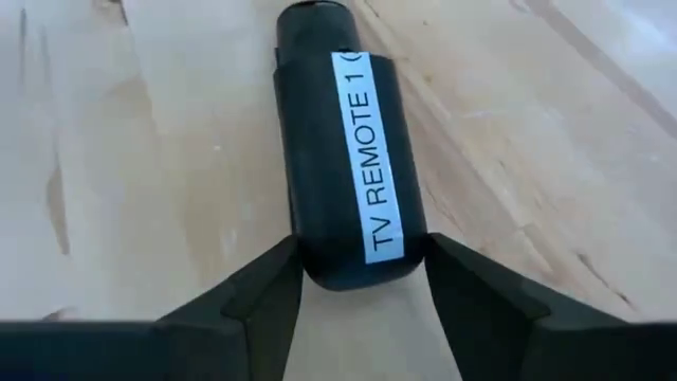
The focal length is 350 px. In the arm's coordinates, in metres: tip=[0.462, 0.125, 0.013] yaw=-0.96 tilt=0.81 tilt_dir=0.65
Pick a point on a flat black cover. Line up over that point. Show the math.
Flat black cover: at (349, 149)
Where the gripper would land: (368, 249)
Gap right in the picture ≈ -0.006 m
Gap up in the picture ≈ 0.023 m
Picture right, in the arm's axes = (cos(yaw), sin(yaw)) = (cos(-0.96), sin(-0.96)) = (0.574, -0.819)
Picture up, in the arm's axes = (-sin(yaw), cos(yaw)) = (0.819, 0.574)
Move = gap right × picture right + gap up × picture up = -0.006 × (0.574, -0.819) + 0.023 × (0.819, 0.574) = (0.015, 0.018) m
New position = tip + move = (0.462, 0.125) + (0.015, 0.018) = (0.477, 0.143) m
Distance to move = √(0.015² + 0.018²) = 0.023 m
Lined up before the move (within 0.02 m)? 0.023 ≥ 0.02, so no
